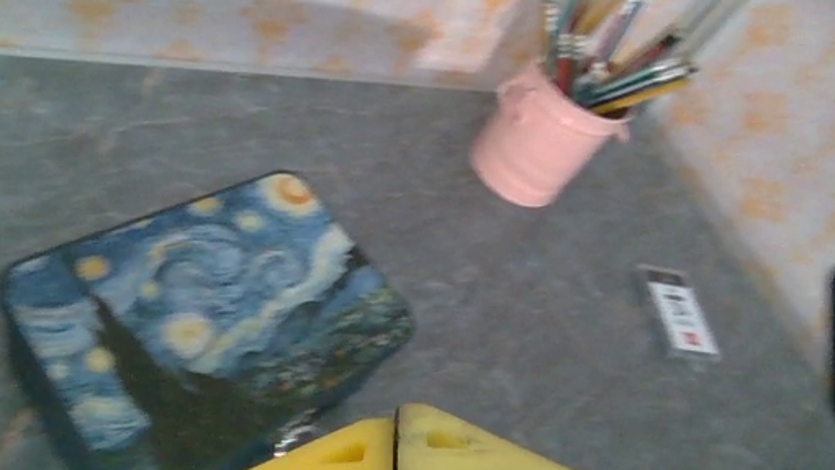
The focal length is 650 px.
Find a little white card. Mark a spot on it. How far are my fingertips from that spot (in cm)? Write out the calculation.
Where the fingertips would meet: at (406, 443), depth ≈ 9.4 cm
Little white card: at (683, 313), depth ≈ 56.2 cm
Forward = object depth - fingertip depth = 56.2 - 9.4 = 46.8 cm
Right of the fingertips ≈ 24.9 cm
Down from the fingertips ≈ 6.1 cm
Distance = √(forward² + right² + down²) = √(46.8² + 24.9² + 6.1²) = 53.4 cm
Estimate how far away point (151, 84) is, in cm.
49.4
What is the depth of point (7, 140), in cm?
41.3
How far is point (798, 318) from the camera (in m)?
0.667
